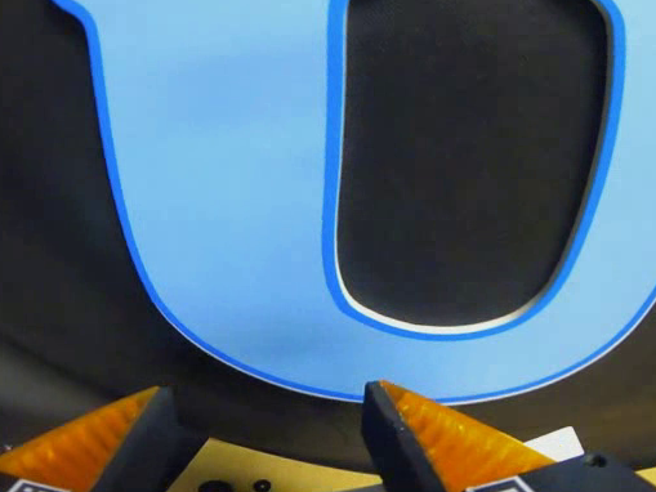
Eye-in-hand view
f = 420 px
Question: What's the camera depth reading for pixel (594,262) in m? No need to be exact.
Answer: 0.18 m

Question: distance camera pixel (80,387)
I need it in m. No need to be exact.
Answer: 0.35 m

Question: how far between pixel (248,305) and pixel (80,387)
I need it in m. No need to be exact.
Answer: 0.28 m

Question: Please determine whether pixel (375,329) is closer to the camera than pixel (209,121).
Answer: No

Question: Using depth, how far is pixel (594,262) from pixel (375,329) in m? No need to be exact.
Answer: 0.12 m

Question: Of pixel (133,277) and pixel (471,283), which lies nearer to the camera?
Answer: Pixel (471,283)

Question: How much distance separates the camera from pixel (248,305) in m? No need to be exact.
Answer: 0.22 m

